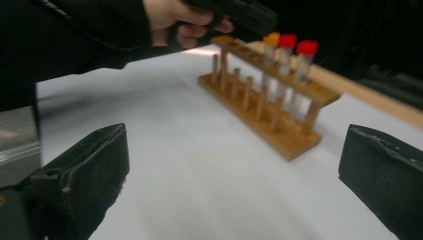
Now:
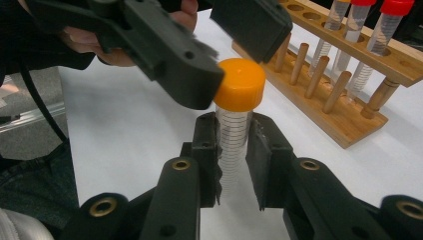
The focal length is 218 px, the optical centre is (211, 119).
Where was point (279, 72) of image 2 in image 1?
[235, 101]
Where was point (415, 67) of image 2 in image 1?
[327, 92]
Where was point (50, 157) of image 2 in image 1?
[21, 185]
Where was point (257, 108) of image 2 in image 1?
[217, 132]
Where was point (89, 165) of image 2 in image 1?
hidden
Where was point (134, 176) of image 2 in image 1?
hidden
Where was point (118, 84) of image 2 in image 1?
[93, 115]
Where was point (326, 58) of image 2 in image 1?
[265, 87]
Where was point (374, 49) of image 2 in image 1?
[300, 80]
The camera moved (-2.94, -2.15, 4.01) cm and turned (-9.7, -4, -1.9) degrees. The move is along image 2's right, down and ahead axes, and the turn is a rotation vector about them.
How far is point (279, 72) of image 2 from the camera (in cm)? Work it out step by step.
Same point in image 1: (235, 101)
Lens distortion: small
With the camera's turn undone = (235, 101) rotated by (9.7, 4, 1.9) degrees = (253, 64)
Disparity in x = 253 - 279 = -26 px
Pixels from centre = 253 - 211 = 42 px
Depth = (focal length * move right - pixels from centre * move ahead) / disparity = (218 * (-2.94) - 42 * 4.01) / (-26) = (-640.92 - 168.42) / (-26) = -809.34 / (-26) = 31.1 cm
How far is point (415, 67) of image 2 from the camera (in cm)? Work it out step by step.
Same point in image 1: (327, 92)
Lens distortion: small
With the camera's turn undone = (327, 92) rotated by (9.7, 4, 1.9) degrees = (354, 56)
Disparity in x = 354 - 415 = -61 px
Pixels from centre = 354 - 211 = 143 px
Depth = (focal length * move right - pixels from centre * move ahead) / disparity = (218 * (-2.94) - 143 * 4.01) / (-61) = (-640.92 - 573.43) / (-61) = -1214.35 / (-61) = 19.9 cm
